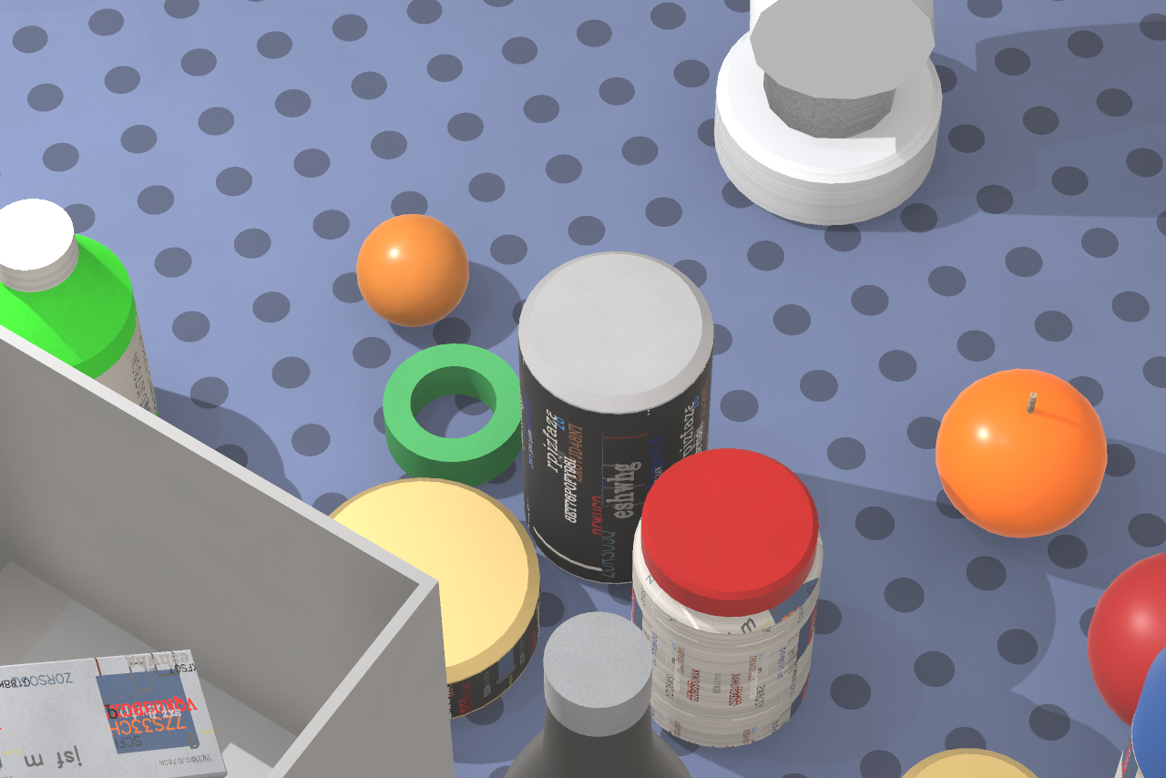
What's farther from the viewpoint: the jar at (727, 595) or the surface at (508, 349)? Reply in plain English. Of the pair the jar at (727, 595) and the surface at (508, 349), the one farther out is the surface at (508, 349).
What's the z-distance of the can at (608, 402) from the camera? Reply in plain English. The can at (608, 402) has a depth from the camera of 103.7 centimeters.
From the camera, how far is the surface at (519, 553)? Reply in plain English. In this image, the depth of the surface at (519, 553) is roughly 110.4 centimeters.
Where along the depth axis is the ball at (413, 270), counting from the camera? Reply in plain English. The ball at (413, 270) sits 116.7 centimeters from the camera.
